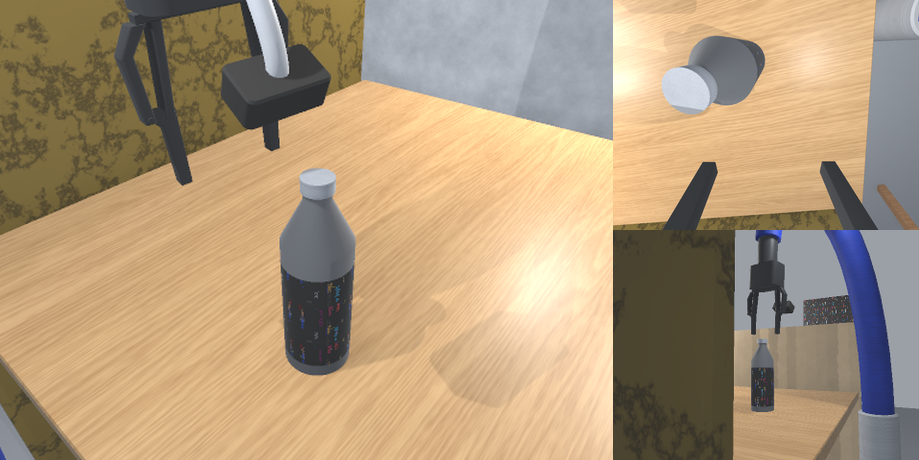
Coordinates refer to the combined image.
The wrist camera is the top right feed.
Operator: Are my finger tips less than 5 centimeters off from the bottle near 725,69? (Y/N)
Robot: N
